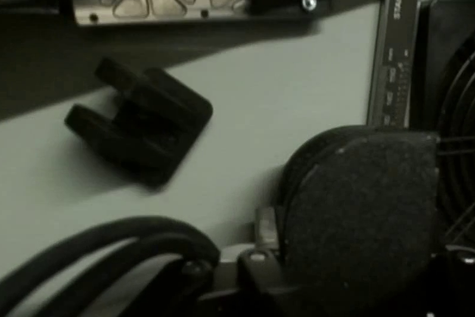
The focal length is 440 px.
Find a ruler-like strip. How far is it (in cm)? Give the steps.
Location: (397, 41)
Opposite edges: (376, 39), (415, 43)
Span in pixels = √((415 − 376)² + (43 − 39)²) = 39 px
Actual span ≈ 1.7 cm
Depth = focal length × actual span / span in pixels = 440 × 1.7 / 39 = 19.2 cm
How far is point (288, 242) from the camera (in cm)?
13.1
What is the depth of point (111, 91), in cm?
16.8
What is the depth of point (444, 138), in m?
0.193
